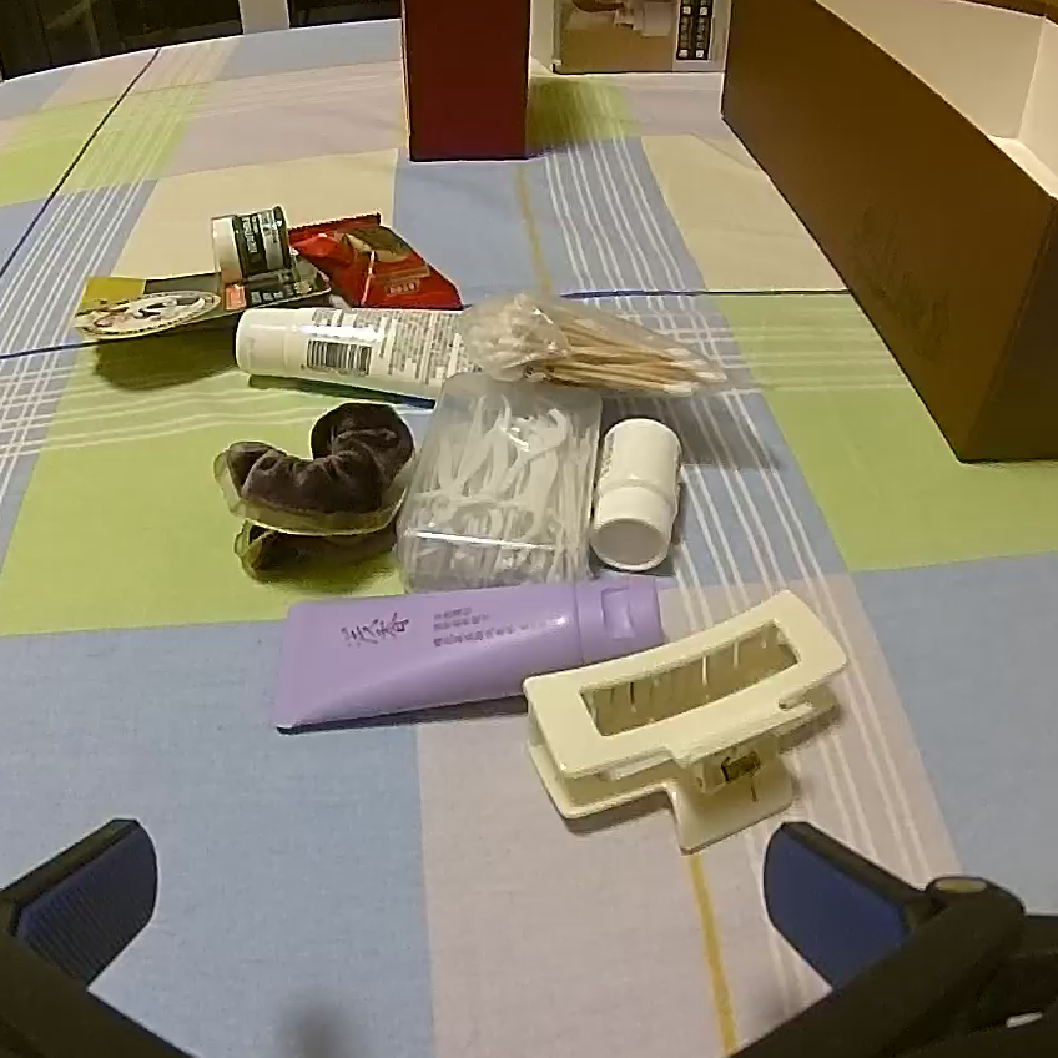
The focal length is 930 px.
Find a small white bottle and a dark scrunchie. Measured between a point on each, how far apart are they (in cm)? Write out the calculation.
Small white bottle: pixel (639, 497), depth ~ 28.3 cm
Dark scrunchie: pixel (311, 469), depth ~ 27.1 cm
Offset across the image ~ 10.0 cm
Depth offset = 28.3 - 27.1 = 1.2 cm
Total distance = sqrt(offset across the image**2 + depth offset**2) = sqrt(10.0**2 + 1.2**2) = 10.1 cm
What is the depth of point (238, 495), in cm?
27.5
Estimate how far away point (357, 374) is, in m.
0.349
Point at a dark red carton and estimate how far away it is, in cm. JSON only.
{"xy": [465, 34], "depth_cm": 43.0}
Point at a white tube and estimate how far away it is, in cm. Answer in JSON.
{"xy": [351, 351], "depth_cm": 34.5}
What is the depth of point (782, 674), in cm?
23.5
